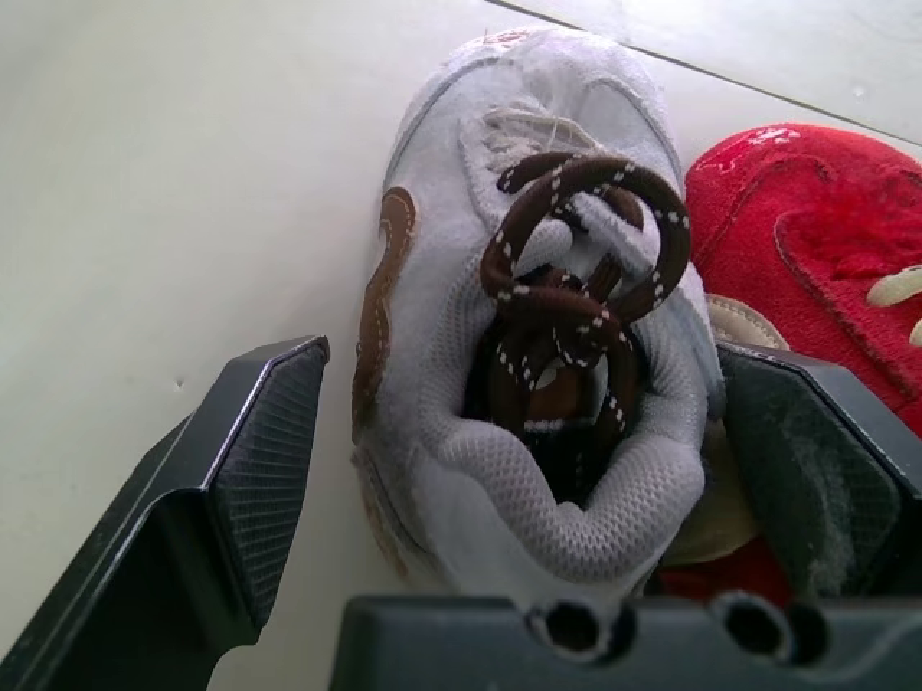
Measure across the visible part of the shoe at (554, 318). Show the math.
Real size ≈ 5.4 cm
Opposite edges: (362, 318), (706, 318)
Size in the image = 706 - 362 = 344 px
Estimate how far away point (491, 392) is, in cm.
7.8
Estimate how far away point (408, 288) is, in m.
0.09
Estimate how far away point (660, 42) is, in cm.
19.8
